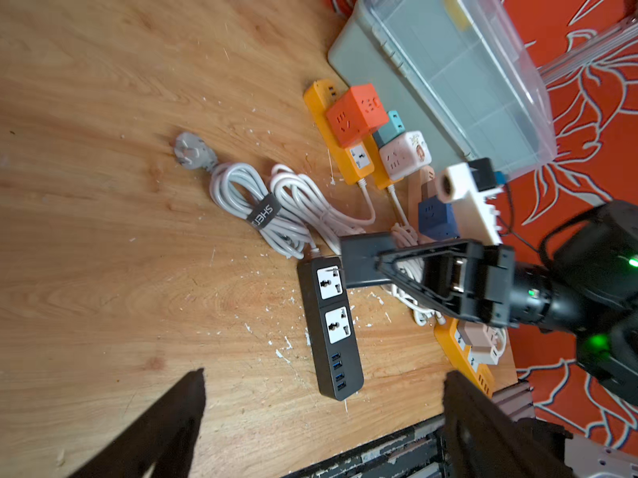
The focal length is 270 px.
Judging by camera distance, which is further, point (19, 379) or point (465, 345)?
point (465, 345)

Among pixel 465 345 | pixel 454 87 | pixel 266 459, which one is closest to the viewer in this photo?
pixel 266 459

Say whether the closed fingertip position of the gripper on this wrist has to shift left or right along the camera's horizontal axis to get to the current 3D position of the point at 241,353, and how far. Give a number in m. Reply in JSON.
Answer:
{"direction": "left", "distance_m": 0.083}

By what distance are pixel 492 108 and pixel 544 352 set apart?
55.1 cm

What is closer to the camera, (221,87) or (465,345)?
(221,87)

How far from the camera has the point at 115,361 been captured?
0.743 feet

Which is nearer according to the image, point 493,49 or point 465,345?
point 493,49

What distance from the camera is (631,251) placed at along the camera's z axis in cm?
19.9

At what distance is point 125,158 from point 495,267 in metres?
0.351

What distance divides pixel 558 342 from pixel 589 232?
0.550 m

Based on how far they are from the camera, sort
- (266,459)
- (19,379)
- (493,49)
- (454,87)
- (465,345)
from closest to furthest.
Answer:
(19,379)
(266,459)
(493,49)
(454,87)
(465,345)

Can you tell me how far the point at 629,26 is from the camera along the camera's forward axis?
0.548 m

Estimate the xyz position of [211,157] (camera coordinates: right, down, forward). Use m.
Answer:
(-0.119, -0.085, 0.296)

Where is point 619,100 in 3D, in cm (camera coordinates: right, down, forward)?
(66.2, -28.6, 57.5)

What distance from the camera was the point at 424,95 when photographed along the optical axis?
42.7 cm

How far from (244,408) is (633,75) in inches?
37.21

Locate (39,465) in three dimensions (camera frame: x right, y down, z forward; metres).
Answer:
(-0.196, 0.149, 0.193)

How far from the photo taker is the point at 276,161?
36.3 cm

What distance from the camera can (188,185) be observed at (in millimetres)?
289

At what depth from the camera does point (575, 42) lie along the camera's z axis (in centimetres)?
61.2

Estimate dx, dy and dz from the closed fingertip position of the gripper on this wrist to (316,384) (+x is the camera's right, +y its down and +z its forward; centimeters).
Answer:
(-0.4, 11.6, 23.2)

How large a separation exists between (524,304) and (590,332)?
60mm

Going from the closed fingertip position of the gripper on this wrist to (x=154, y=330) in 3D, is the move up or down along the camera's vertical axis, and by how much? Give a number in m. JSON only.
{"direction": "down", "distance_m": 0.030}

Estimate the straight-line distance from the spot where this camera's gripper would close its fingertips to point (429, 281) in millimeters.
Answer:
205

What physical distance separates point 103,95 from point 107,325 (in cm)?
20.5

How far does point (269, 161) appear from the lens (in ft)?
1.166

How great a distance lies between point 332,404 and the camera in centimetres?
33.5
